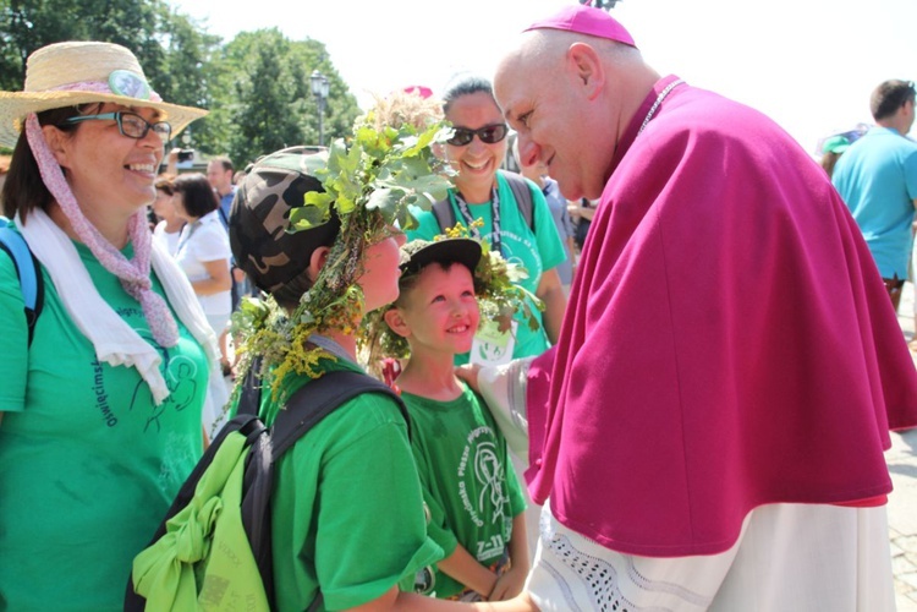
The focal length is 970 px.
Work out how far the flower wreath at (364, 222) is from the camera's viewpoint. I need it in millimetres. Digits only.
1130
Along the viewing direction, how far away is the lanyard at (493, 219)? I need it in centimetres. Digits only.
186.4
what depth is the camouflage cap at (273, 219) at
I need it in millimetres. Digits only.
1133
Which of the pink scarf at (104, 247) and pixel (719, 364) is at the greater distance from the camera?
pink scarf at (104, 247)
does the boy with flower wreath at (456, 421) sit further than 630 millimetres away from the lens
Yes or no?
Yes.
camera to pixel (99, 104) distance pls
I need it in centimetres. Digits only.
141.9
